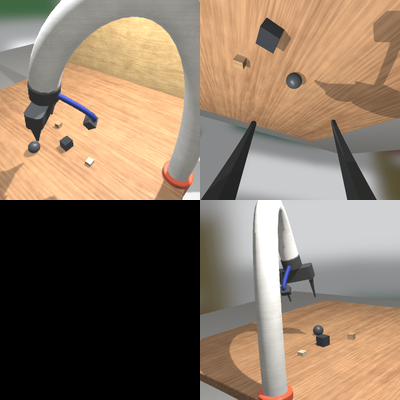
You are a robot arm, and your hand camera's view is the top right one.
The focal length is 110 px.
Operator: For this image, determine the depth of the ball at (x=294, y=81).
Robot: 27.5 cm
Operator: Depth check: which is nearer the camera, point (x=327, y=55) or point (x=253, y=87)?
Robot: point (x=327, y=55)
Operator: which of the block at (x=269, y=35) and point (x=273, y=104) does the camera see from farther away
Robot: point (x=273, y=104)
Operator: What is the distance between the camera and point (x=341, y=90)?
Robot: 33.2 cm
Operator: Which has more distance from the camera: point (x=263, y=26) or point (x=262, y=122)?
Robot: point (x=262, y=122)
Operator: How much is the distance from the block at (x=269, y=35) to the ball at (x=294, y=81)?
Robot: 11.2 cm
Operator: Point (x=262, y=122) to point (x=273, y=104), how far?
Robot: 26.7 cm
